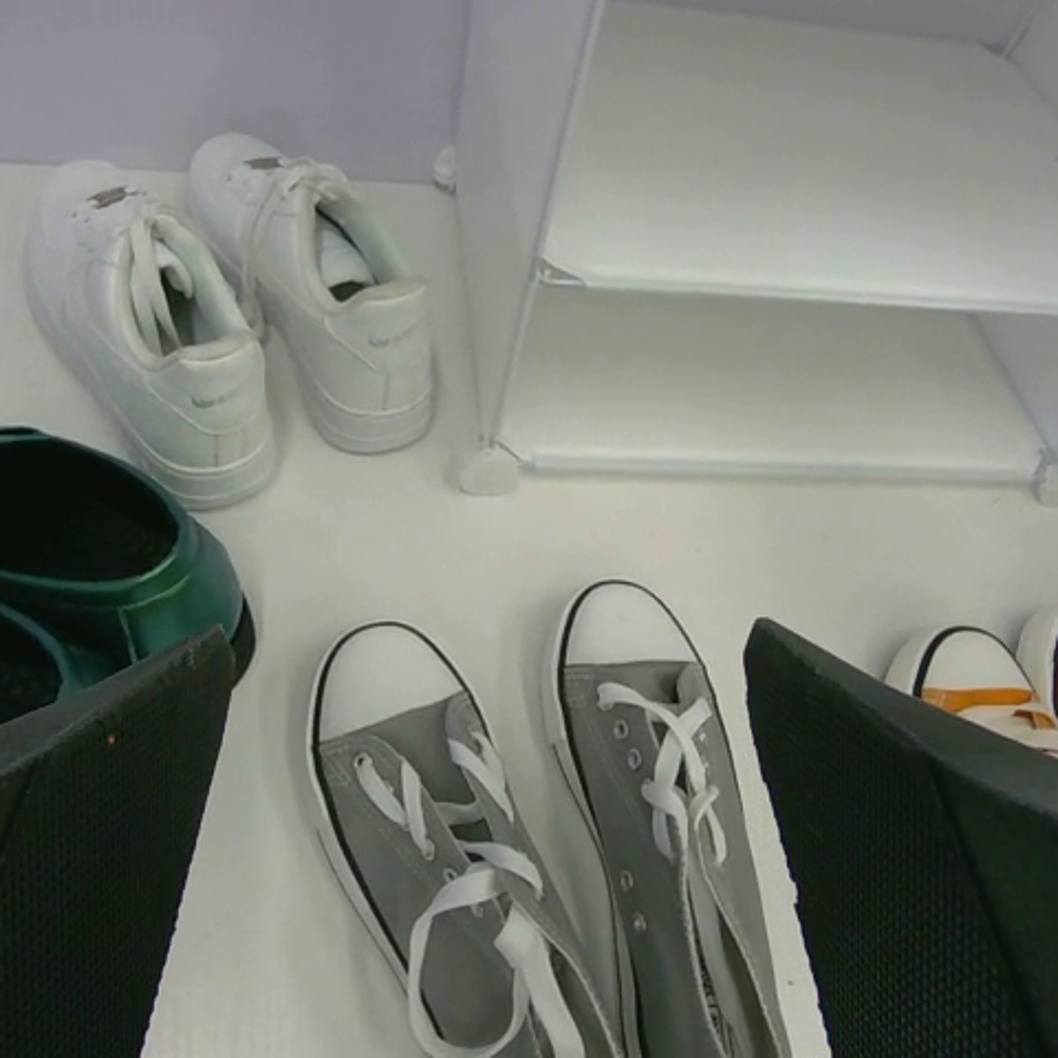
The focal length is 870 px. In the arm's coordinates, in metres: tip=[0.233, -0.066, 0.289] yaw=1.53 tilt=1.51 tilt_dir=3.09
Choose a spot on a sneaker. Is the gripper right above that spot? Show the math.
Sneaker: pixel (437, 865)
Where the gripper would land: (393, 941)
Error right in the picture: about 0.014 m
Error up in the picture: about 0.025 m
Picture right, in the arm's axes = (cos(yaw), sin(yaw)) = (cos(1.53), sin(1.53)) = (0.041, 0.999)
Picture up, in the arm's axes = (-sin(yaw), cos(yaw)) = (-0.999, 0.041)
Move = error right * picture right + error up * picture up = 0.014 * (0.041, 0.999) + 0.025 * (-0.999, 0.041) = (-0.024, 0.015) m
New position = tip + move = (0.233, -0.066) + (-0.024, 0.015) = (0.209, -0.051) m
Distance to move = sqrt((-0.024)^2 + 0.015^2) = 0.028 m
Lined up (within 0.02 m)? 0.028 >= 0.02, so no
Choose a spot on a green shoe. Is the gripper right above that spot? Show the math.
Green shoe: pixel (60, 530)
Where the gripper would land: (393, 941)
Error right in the picture: about -0.179 m
Error up in the picture: about 0.183 m
Picture right, in the arm's axes = (cos(yaw), sin(yaw)) = (cos(1.53), sin(1.53)) = (0.041, 0.999)
Picture up, in the arm's axes = (-sin(yaw), cos(yaw)) = (-0.999, 0.041)
Move = error right * picture right + error up * picture up = -0.179 * (0.041, 0.999) + 0.183 * (-0.999, 0.041) = (-0.190, -0.171) m
New position = tip + move = (0.233, -0.066) + (-0.190, -0.171) = (0.043, -0.237) m
Distance to move = sqrt((-0.190)^2 + (-0.171)^2) = 0.256 m
Lined up (within 0.02 m)? 0.256 >= 0.02, so no
